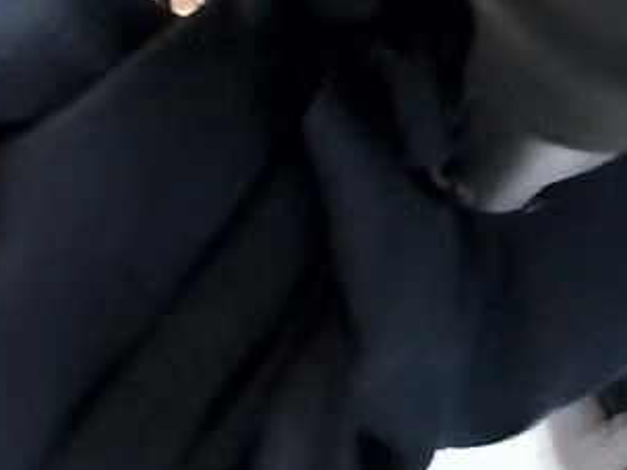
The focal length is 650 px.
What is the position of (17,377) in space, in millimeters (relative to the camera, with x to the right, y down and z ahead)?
(-36, 17, 78)

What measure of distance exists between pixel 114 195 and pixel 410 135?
0.041m

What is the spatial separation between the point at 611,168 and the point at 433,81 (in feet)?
0.122

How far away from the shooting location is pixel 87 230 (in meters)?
0.076

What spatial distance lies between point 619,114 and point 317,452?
0.056 m

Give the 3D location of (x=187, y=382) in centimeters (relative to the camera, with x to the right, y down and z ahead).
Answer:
(-1.7, 1.9, 8.6)

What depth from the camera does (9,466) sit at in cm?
8.0

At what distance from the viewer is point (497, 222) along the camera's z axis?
109 millimetres

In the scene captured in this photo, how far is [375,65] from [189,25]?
1.03 inches

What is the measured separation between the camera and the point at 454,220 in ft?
0.324

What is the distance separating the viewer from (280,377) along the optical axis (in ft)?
0.303

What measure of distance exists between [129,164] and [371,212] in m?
0.033

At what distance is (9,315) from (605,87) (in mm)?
71

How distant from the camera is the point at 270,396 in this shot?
0.091 meters

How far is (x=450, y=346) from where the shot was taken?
10.1 cm

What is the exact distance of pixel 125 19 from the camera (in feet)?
0.278

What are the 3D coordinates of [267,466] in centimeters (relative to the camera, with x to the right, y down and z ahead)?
(-0.6, 3.1, 9.0)

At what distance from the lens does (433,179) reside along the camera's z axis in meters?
0.094
